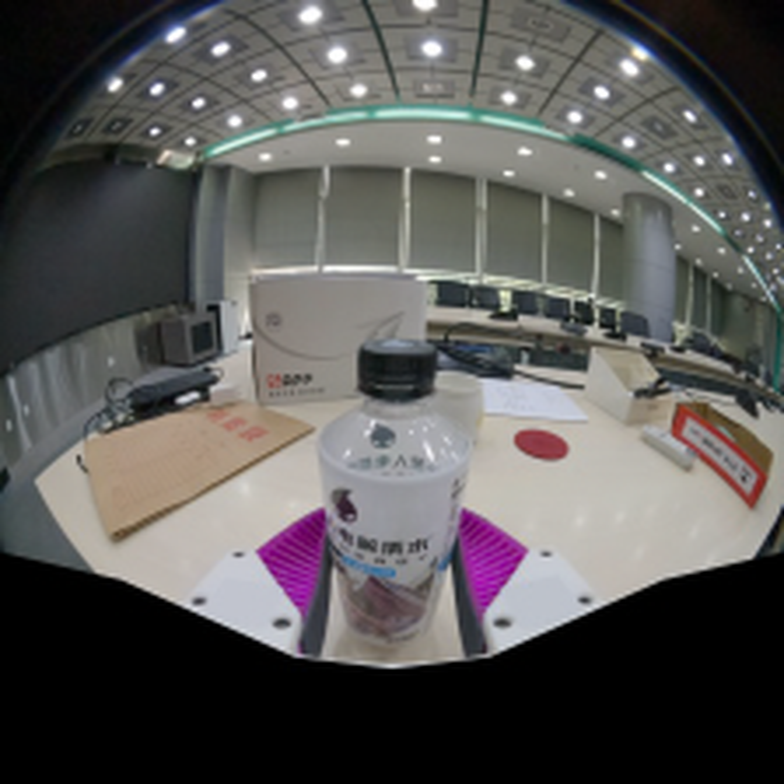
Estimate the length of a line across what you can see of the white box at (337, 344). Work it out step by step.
Actual size ≈ 21.6 cm
Edges: (337, 274), (337, 397)
Size in pixels = 397 − 274 = 123 px
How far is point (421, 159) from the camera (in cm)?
375.5
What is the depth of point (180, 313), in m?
3.471
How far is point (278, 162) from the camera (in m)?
3.639
